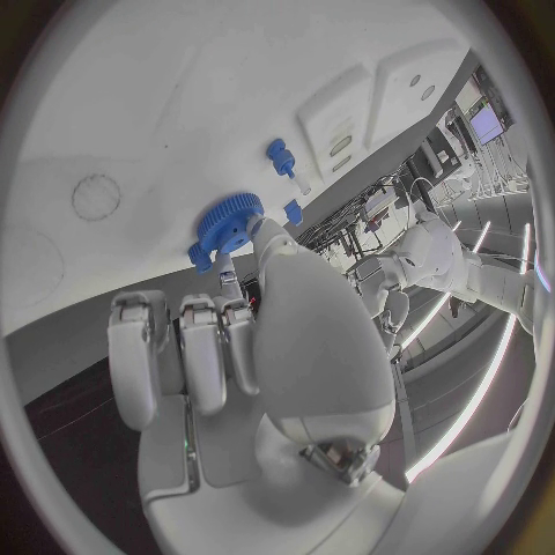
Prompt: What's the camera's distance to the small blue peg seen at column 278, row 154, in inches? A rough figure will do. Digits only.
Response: 3

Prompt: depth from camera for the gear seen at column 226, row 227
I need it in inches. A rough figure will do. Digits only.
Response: 5

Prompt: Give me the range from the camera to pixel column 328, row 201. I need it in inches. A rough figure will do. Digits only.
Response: 13

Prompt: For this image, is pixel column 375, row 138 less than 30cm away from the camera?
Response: Yes.

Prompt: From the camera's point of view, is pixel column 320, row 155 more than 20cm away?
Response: No.

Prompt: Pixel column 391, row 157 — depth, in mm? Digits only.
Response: 264

